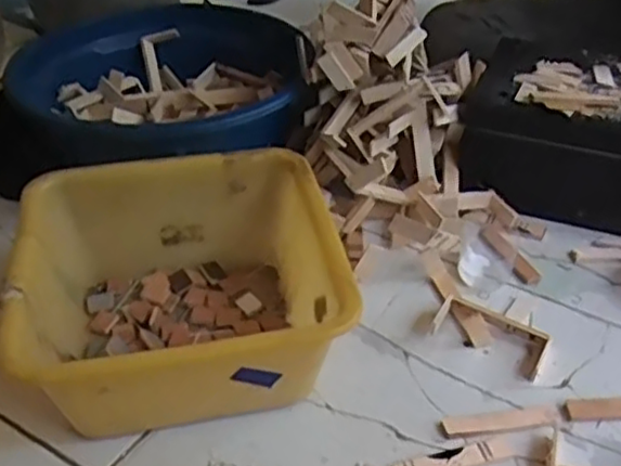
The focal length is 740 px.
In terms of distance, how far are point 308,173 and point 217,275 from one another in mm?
148

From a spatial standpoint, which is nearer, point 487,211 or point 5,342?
point 5,342

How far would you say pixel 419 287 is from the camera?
0.764 metres

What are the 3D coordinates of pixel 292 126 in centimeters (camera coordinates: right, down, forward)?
(-2.2, -13.1, 90.1)

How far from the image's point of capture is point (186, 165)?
2.386 feet

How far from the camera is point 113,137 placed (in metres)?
0.819

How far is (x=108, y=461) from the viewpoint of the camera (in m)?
0.593

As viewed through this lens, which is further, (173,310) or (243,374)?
(173,310)

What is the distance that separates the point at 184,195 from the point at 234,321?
0.138 metres

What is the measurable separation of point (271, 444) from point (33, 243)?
0.264 m

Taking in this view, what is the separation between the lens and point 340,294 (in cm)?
58.7

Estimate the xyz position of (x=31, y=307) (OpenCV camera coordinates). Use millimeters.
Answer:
(-219, 58, 585)

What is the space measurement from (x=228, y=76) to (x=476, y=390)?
0.497 m

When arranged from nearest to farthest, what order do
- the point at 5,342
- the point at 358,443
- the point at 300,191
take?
the point at 5,342
the point at 358,443
the point at 300,191

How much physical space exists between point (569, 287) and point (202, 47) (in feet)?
1.879

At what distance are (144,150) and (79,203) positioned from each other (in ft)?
0.420

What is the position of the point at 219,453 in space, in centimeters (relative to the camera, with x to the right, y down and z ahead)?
(-7.4, 17.9, 60.0)

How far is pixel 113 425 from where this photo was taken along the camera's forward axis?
0.590 metres

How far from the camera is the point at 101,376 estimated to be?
21.13 inches

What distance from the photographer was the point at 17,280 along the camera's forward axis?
1.916ft

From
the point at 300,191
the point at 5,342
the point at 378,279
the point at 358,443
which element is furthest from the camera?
the point at 378,279

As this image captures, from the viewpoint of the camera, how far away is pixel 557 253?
804 millimetres
